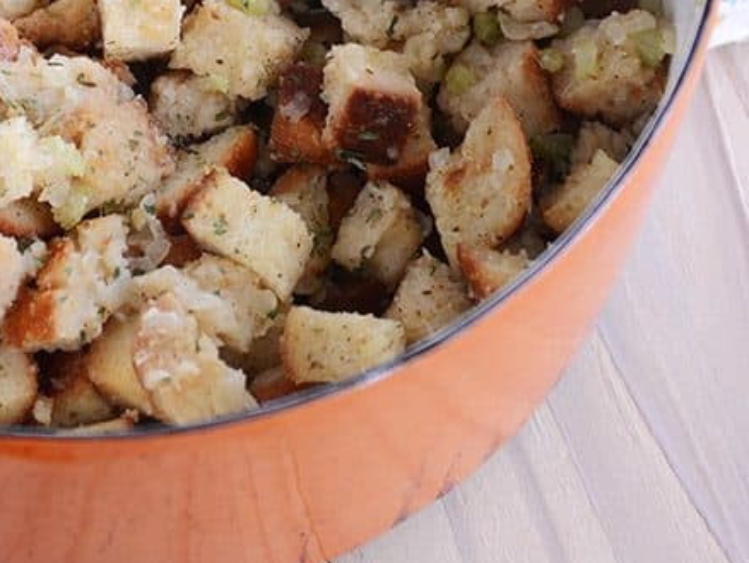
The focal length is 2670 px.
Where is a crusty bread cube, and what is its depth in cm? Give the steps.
Location: (483, 182)
Edges: (454, 264), (508, 101)
Size in the image = √((508 - 454)² + (264 - 101)²) = 172 px
Physical size ≈ 3.6 cm
Distance = focal length × physical size / size in the image = 2670 × 3.6 / 172 = 55.9 cm
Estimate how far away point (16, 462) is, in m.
0.47
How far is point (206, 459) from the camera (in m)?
0.48
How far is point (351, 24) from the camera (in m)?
0.60
